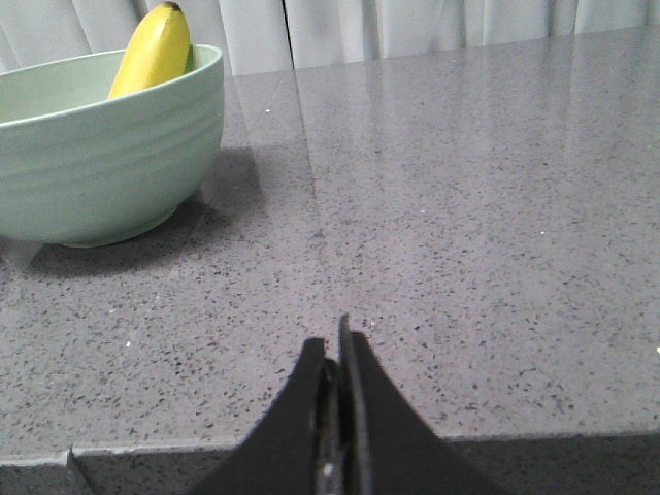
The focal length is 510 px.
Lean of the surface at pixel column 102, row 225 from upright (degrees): 36°
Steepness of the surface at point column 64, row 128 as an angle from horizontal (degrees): 76°
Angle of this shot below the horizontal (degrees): 31°
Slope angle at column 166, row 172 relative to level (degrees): 68°
